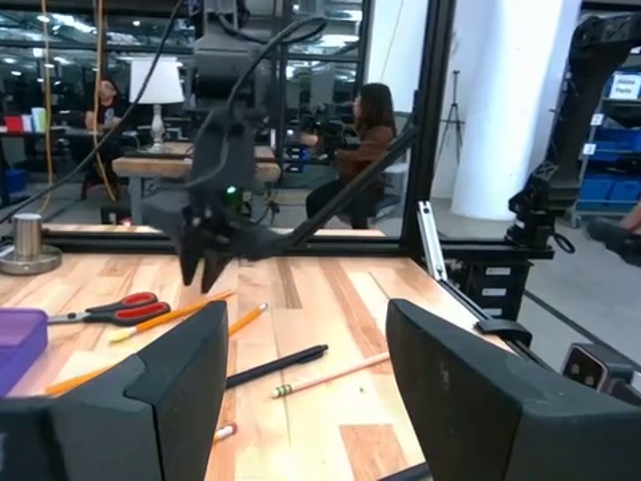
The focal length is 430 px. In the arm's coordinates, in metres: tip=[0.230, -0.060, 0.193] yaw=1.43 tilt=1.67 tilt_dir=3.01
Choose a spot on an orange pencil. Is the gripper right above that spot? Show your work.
Orange pencil: at (123, 334)
Going straight down, the gripper lands: below the image
Gap right in the image ≈ -0.175 m
Gap up in the image ≈ 0.360 m
Image right, in the arm's axes = (cos(yaw), sin(yaw)) = (cos(1.43), sin(1.43)) = (0.140, 0.990)
Image up, in the arm's axes = (-sin(yaw), cos(yaw)) = (-0.990, 0.140)
Move = gap right × image right + gap up × image up = -0.175 × (0.140, 0.990) + 0.360 × (-0.990, 0.140) = (-0.381, -0.123) m
New position = tip + move = (0.230, -0.060) + (-0.381, -0.123) = (-0.151, -0.183) m
Length of the move = √((-0.381)² + (-0.123)²) = 0.400 m
Lined up (within 0.02 m)? 0.400 ≥ 0.02, so no
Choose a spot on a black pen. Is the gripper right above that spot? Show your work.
Black pen: at (313, 353)
Going straight down, the gripper lands: below the image
Gap right in the image ≈ 0.043 m
Gap up in the image ≈ 0.327 m
Image right, in the arm's axes = (cos(yaw), sin(yaw)) = (cos(1.43), sin(1.43)) = (0.140, 0.990)
Image up, in the arm's axes = (-sin(yaw), cos(yaw)) = (-0.990, 0.140)
Move = gap right × image right + gap up × image up = 0.043 × (0.140, 0.990) + 0.327 × (-0.990, 0.140) = (-0.318, 0.088) m
New position = tip + move = (0.230, -0.060) + (-0.318, 0.088) = (-0.088, 0.028) m
Length of the move = √((-0.318)² + 0.088²) = 0.330 m
Lined up (within 0.02 m)? 0.330 ≥ 0.02, so no
